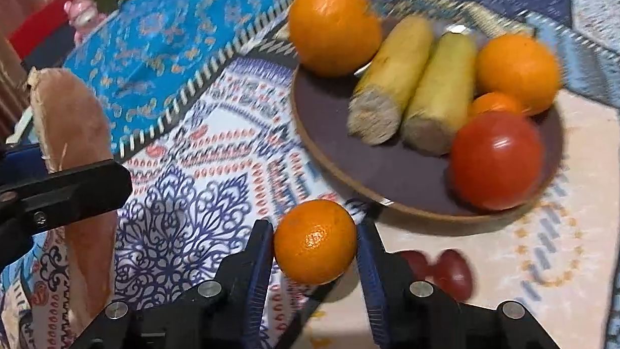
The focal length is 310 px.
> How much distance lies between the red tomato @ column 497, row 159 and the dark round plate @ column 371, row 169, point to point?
I'd say 6.8 cm.
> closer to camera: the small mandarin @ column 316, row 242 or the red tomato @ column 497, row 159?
Going with the small mandarin.
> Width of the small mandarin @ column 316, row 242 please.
2.8 cm
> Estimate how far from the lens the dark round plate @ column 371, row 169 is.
The depth is 16.5 cm.
